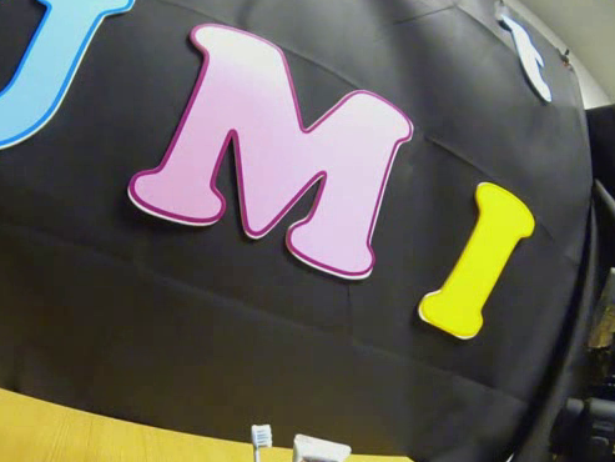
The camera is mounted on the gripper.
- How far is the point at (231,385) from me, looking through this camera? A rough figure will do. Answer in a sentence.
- In this image, the depth of the point at (231,385) is roughly 523 mm.
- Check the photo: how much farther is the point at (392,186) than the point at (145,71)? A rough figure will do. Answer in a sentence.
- The point at (392,186) is more remote from the camera than the point at (145,71) by 174 mm.
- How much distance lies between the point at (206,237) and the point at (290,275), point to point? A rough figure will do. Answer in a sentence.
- The segment joining the point at (206,237) and the point at (290,275) has a length of 130 mm.
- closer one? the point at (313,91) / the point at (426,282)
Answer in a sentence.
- Weighing the point at (313,91) against the point at (426,282) for camera distance, the nearer is the point at (313,91).
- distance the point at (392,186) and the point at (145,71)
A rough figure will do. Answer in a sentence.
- The Euclidean distance from the point at (392,186) to the point at (145,71) measures 390 mm.
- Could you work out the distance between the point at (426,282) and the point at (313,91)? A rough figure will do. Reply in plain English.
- Straight-line distance, the point at (426,282) to the point at (313,91): 376 mm.
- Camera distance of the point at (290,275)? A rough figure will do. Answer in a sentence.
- From where the picture was taken, the point at (290,275) is about 543 mm away.
